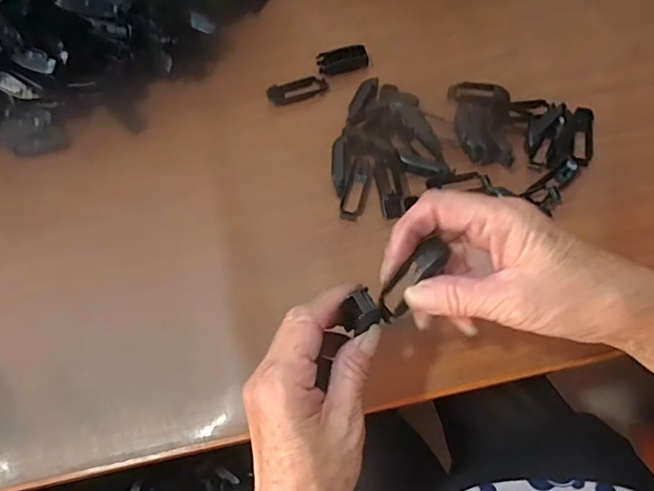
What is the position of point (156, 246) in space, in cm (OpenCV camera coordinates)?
(-14.6, 0.1, 44.5)

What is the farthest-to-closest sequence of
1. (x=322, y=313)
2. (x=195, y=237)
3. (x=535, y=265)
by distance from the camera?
1. (x=195, y=237)
2. (x=322, y=313)
3. (x=535, y=265)

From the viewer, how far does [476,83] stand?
1.585ft

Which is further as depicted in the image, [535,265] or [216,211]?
[216,211]

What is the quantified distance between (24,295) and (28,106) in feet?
0.57

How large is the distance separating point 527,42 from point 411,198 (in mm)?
212

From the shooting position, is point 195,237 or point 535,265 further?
point 195,237

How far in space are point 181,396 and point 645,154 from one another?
1.452 feet

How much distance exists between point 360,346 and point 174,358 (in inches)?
7.40

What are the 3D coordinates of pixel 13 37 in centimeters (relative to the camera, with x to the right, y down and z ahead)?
(-26.9, -17.8, 44.4)

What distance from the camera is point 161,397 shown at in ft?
1.30

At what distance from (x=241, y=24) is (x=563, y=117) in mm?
325

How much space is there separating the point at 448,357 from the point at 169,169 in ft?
0.97

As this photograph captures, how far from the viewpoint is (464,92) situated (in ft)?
1.59

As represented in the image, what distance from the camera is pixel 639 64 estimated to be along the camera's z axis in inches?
19.12

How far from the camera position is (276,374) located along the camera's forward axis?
0.26 meters

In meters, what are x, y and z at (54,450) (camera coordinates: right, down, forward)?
(-0.201, 0.151, 0.383)

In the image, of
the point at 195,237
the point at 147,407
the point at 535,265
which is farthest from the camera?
the point at 195,237

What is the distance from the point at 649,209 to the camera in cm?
44.0

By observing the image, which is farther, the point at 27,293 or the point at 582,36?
the point at 582,36

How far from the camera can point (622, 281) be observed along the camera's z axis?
0.24 meters

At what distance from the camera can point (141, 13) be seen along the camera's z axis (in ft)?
1.54

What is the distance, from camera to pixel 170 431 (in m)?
0.39
